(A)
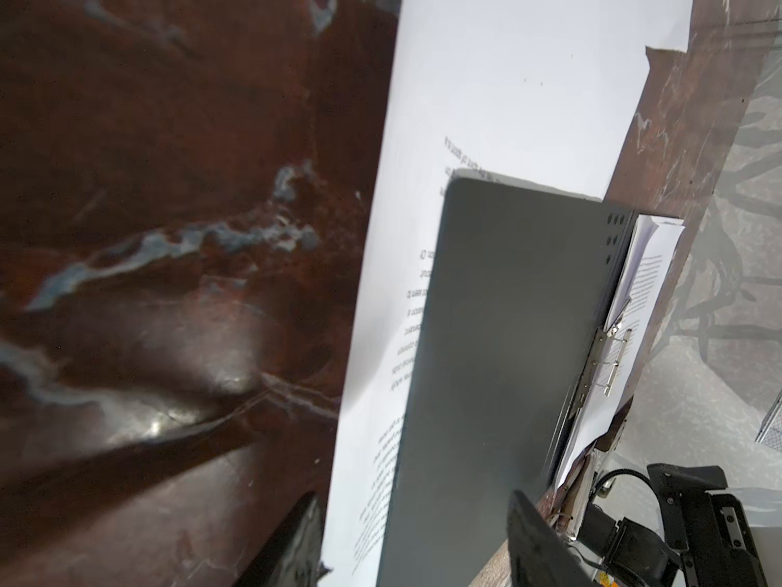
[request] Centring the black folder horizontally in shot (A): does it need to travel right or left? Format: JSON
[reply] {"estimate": "left"}
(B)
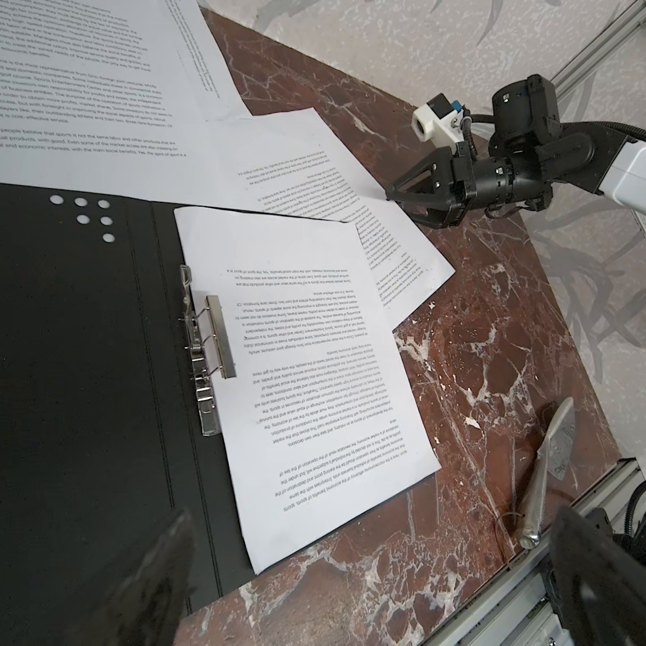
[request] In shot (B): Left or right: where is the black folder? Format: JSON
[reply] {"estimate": "left"}
